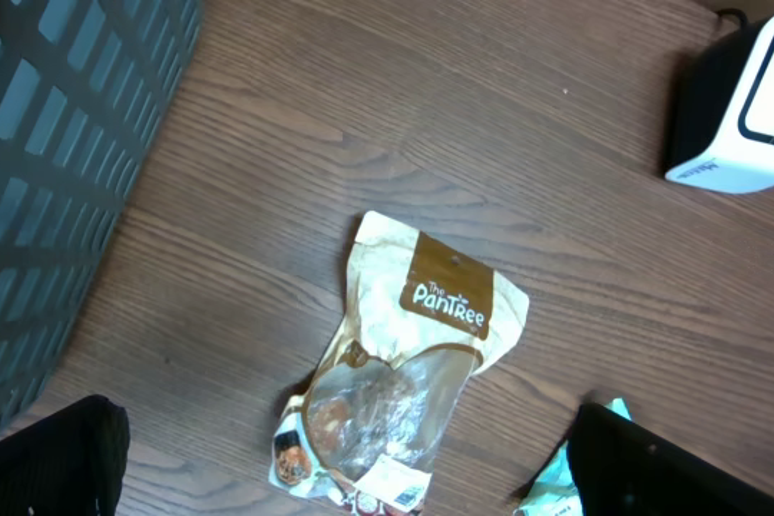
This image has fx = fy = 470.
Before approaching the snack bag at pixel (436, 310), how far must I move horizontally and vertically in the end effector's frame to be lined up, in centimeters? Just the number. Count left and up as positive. [-6.6, -10.6]
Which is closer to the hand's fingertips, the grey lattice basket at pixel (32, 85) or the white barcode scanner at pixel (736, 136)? grey lattice basket
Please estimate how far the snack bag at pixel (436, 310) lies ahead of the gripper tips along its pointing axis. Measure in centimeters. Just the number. 21.1
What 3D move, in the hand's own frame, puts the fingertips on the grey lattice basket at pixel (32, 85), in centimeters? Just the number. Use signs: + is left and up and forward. [11.1, 5.6, 10.4]
